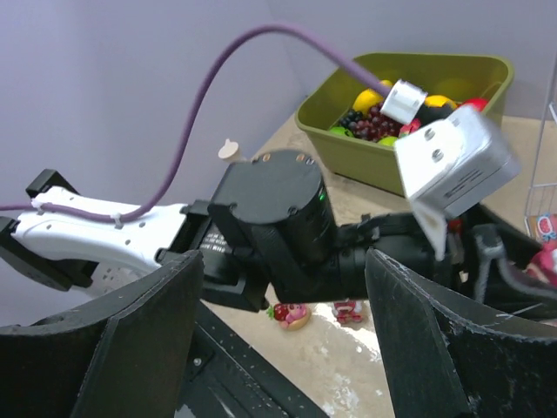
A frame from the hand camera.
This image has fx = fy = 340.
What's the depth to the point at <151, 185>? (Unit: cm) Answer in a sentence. Looking through the camera, the point at <151, 185> is about 86.5 centimetres away.
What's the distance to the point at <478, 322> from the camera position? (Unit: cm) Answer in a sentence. The point at <478, 322> appears at a camera distance of 6.9 centimetres.
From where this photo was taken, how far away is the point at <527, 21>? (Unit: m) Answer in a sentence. The range from the camera to the point at <527, 21> is 0.587 metres.
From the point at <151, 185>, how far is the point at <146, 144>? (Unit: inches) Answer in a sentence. Measured point to point, the point at <151, 185> and the point at <146, 144> are 4.1 inches apart.
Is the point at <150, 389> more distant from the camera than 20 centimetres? No.
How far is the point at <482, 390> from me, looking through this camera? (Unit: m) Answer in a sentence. From the viewpoint of this photo, the point at <482, 390> is 0.062 metres away.
